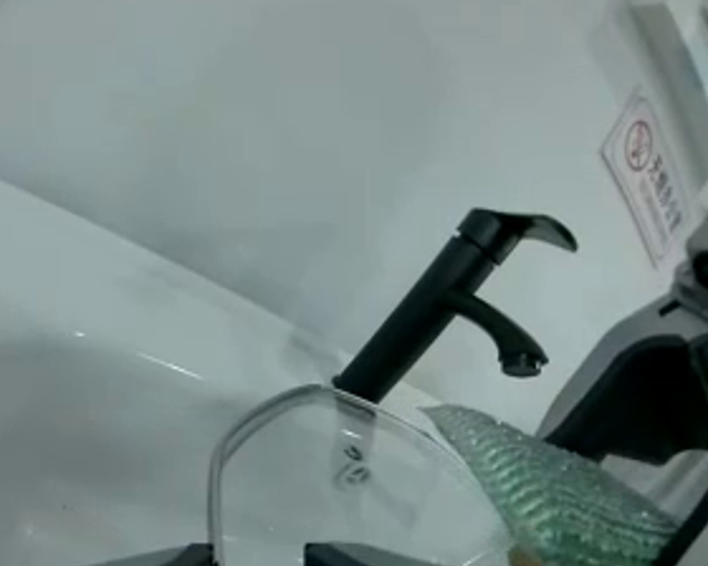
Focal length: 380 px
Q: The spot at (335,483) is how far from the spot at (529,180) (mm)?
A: Approximately 369 millimetres.
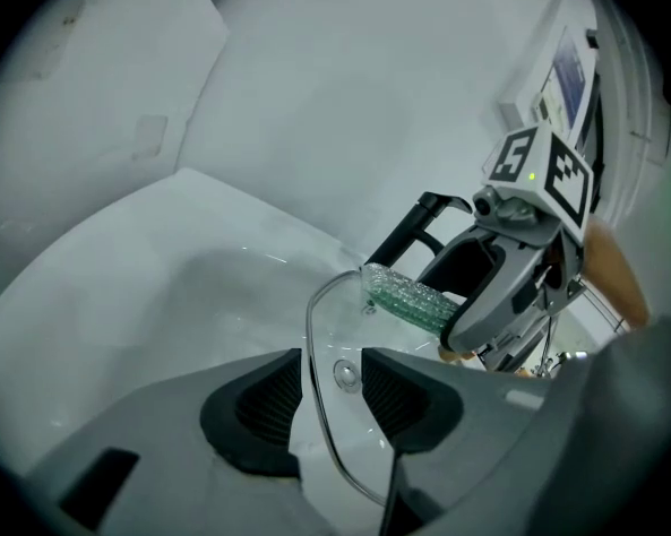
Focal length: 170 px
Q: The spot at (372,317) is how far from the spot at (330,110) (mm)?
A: Approximately 362 millimetres.
